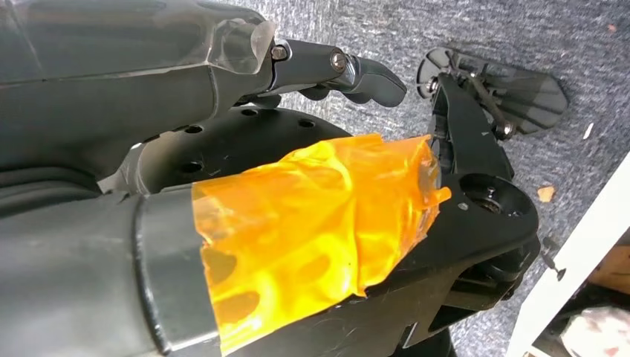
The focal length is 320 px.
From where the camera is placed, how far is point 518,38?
0.371 metres

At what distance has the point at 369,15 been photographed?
47.7cm

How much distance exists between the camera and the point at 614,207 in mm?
371

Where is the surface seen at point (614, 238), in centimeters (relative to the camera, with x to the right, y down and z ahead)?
(35.1, 7.4, 37.3)

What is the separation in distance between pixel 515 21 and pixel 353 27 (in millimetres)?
226

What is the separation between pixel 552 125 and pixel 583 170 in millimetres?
69

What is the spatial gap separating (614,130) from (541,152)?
72 millimetres

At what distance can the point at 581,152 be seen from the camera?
0.380 metres

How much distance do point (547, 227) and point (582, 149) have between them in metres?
0.120

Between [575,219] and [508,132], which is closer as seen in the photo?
[508,132]

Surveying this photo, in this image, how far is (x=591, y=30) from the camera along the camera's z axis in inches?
12.96

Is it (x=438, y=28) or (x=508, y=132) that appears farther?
(x=438, y=28)

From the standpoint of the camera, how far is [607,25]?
320 mm

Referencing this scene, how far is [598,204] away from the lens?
386mm

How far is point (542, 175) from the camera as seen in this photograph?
0.417 meters

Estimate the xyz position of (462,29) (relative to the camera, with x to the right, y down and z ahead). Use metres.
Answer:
(0.188, -0.187, 0.406)

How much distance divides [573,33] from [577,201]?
0.669 feet

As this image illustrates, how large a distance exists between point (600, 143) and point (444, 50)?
0.693 ft

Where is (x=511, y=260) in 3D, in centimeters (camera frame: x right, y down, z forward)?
(11.6, 5.1, 18.9)

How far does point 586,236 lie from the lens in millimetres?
402
